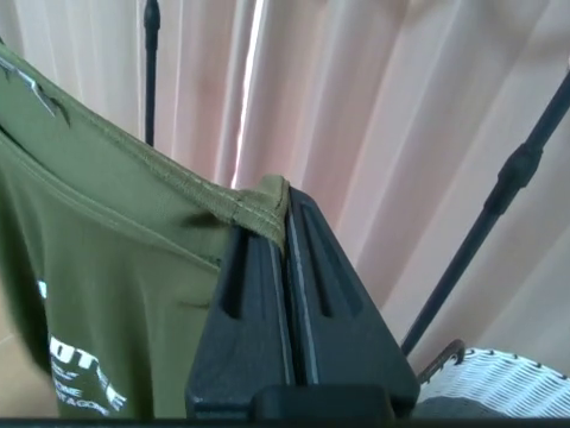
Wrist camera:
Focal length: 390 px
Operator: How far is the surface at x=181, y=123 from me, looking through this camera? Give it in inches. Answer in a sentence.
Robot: Along the camera's viewing axis, the surface at x=181, y=123 is 42.0 inches out.
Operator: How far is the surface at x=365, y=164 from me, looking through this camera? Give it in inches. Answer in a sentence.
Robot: The estimated depth of the surface at x=365, y=164 from the camera is 33.1 inches.
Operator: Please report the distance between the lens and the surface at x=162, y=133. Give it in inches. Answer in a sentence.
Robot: The photo places the surface at x=162, y=133 at a depth of 45.5 inches.
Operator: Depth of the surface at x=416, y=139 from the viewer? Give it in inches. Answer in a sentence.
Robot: The distance between the camera and the surface at x=416, y=139 comes out to 28.5 inches.
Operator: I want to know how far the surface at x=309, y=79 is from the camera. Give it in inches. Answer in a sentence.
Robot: The distance between the lens and the surface at x=309, y=79 is 32.4 inches.
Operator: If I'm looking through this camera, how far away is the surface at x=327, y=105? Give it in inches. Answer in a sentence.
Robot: The distance from the camera to the surface at x=327, y=105 is 31.6 inches.
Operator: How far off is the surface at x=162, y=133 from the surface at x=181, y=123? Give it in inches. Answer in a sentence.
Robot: The surface at x=162, y=133 lies at a distance from the surface at x=181, y=123 of about 4.8 inches.
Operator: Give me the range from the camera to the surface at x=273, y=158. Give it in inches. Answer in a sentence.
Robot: The surface at x=273, y=158 appears at a camera distance of 38.6 inches.
